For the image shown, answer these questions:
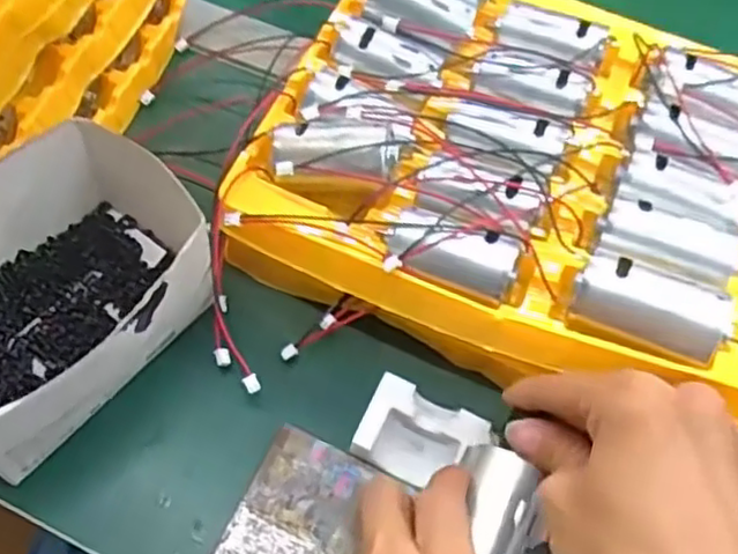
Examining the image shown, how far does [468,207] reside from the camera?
1.191ft

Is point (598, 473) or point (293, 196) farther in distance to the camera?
point (293, 196)

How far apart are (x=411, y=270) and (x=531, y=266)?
0.057 meters

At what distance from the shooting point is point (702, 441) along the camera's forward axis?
260 millimetres

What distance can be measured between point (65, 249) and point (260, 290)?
0.112 metres

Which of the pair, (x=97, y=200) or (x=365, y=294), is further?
(x=97, y=200)

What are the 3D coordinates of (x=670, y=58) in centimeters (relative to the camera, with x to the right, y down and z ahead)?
(16.2, -11.9, 42.7)

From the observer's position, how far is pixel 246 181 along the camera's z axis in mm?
368

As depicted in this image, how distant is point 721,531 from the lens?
9.72 inches

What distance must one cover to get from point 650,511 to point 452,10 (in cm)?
27.5

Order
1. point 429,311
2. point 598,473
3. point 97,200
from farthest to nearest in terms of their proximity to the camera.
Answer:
1. point 97,200
2. point 429,311
3. point 598,473

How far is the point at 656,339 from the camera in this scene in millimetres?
327

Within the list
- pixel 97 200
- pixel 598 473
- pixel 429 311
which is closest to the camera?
pixel 598 473

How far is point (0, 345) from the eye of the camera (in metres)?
0.355

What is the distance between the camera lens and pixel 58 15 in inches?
15.20

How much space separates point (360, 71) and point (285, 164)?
0.300 feet

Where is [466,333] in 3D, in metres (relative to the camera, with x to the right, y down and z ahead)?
(0.044, 0.026, 0.357)

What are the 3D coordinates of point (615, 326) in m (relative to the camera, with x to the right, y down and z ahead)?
(0.103, 0.021, 0.331)

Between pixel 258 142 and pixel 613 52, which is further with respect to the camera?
pixel 613 52

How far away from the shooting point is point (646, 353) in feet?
1.104

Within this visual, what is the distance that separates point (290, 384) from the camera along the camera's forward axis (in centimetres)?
38.7

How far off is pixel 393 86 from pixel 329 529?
0.226m

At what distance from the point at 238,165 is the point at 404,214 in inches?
3.53
